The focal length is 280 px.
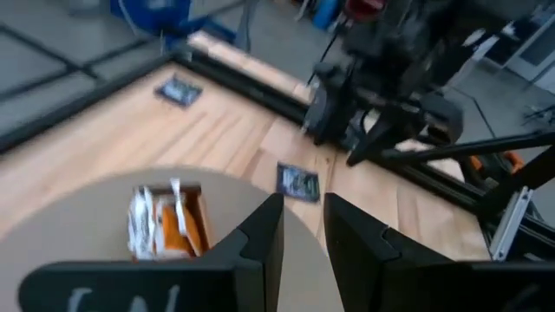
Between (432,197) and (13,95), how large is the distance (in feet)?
6.248

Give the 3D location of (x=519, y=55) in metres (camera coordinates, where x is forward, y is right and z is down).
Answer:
(4.467, 3.861, -1.650)

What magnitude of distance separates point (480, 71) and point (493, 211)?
19.897 feet

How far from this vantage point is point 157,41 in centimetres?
222.7

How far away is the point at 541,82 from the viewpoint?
4.460 m

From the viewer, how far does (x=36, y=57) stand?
5.426ft

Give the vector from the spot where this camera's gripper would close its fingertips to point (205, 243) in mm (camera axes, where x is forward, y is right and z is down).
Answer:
(179, -86, 69)

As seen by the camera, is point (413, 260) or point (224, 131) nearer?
point (413, 260)

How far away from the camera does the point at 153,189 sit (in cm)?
28.6

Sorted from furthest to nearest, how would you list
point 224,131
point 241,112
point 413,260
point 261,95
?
point 261,95, point 241,112, point 224,131, point 413,260

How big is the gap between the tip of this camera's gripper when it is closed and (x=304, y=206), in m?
0.333

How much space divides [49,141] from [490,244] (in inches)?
29.42

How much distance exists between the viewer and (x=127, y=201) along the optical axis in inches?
13.33

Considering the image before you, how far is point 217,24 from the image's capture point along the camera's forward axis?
2375mm

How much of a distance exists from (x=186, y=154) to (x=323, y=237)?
23.8cm

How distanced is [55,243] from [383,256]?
0.340m

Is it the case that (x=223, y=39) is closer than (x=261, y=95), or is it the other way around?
(x=261, y=95)

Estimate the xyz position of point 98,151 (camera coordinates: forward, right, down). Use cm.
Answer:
(37.4, -24.4, -1.0)

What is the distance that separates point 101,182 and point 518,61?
6.039 meters

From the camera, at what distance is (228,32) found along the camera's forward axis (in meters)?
2.338

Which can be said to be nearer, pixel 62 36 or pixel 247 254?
pixel 247 254

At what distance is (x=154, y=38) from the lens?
87.72 inches

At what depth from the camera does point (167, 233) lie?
0.867 ft

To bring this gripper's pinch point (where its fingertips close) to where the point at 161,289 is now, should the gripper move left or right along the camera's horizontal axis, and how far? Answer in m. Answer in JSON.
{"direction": "left", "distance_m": 0.025}

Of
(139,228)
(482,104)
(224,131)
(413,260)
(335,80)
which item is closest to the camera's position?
(413,260)

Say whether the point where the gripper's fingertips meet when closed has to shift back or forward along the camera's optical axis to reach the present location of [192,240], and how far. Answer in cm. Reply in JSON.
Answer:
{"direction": "forward", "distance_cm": 15.8}

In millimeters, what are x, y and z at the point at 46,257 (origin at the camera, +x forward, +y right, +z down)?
(270, -227, 97)
